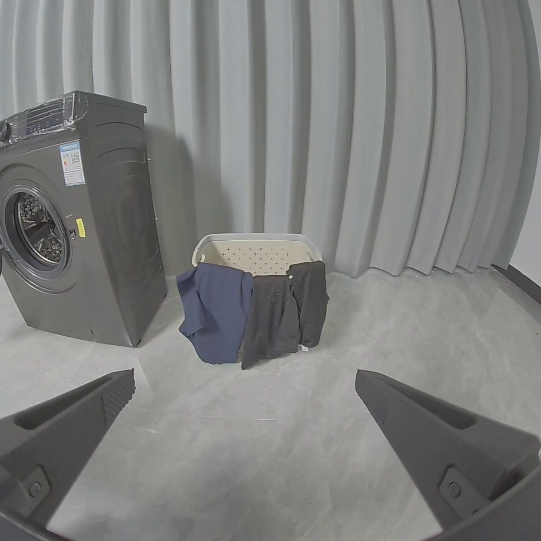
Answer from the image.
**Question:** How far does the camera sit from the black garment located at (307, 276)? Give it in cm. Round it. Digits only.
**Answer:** 64

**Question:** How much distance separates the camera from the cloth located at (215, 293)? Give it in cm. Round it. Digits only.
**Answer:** 65

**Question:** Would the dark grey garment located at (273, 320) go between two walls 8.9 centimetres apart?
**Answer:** No.

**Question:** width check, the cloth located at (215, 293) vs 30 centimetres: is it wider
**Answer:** No.

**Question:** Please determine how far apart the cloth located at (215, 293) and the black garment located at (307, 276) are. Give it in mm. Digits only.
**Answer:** 257

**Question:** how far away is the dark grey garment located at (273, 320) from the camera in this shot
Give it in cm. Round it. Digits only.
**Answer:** 68

